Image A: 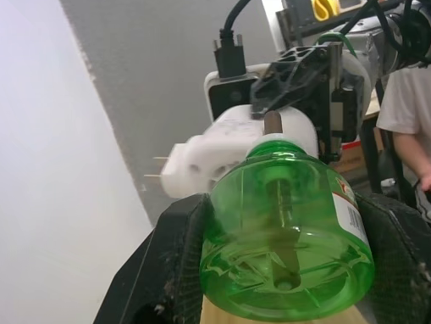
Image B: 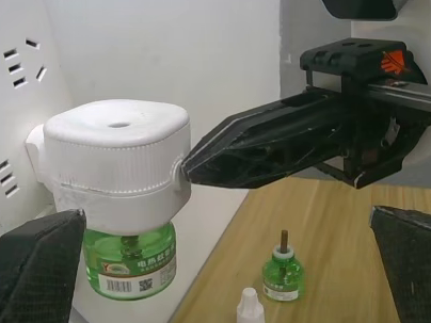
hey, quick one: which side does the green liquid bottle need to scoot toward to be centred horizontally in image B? right
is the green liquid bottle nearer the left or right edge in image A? right
